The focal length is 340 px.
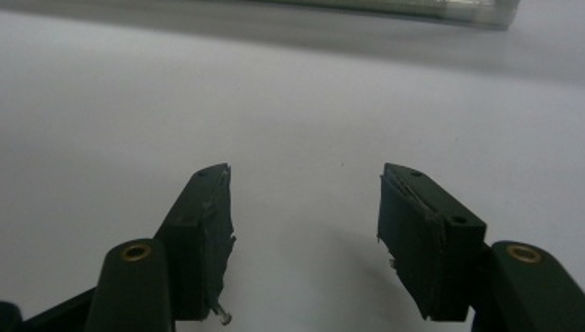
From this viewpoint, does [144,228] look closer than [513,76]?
Yes

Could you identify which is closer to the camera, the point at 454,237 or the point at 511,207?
the point at 454,237

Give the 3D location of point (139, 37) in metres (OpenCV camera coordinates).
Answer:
(-0.100, -0.084, 0.221)

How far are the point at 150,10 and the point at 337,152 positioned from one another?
0.182 m

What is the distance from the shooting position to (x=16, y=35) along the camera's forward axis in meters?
0.240

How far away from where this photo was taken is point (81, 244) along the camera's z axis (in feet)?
0.446

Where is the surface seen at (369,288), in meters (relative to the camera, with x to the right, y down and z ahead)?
(0.026, 0.041, 0.117)

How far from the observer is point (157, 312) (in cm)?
5.1

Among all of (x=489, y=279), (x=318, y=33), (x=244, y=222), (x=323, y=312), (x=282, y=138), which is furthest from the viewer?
(x=318, y=33)

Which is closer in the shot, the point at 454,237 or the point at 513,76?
the point at 454,237

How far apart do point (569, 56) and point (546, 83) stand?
0.077 feet

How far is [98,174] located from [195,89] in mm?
66

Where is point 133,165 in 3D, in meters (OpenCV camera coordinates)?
(-0.075, 0.000, 0.158)

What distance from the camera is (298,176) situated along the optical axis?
146mm

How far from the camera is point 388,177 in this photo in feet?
0.299

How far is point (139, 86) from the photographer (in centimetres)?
19.1

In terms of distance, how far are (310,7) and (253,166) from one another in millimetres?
125

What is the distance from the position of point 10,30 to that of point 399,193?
30.5cm

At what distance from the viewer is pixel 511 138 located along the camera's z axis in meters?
0.147

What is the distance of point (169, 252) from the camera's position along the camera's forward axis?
0.068 metres

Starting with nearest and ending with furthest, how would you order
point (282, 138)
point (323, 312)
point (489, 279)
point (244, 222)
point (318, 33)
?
point (489, 279), point (323, 312), point (244, 222), point (282, 138), point (318, 33)

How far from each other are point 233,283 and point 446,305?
7.4 centimetres

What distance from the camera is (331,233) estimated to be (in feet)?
0.424
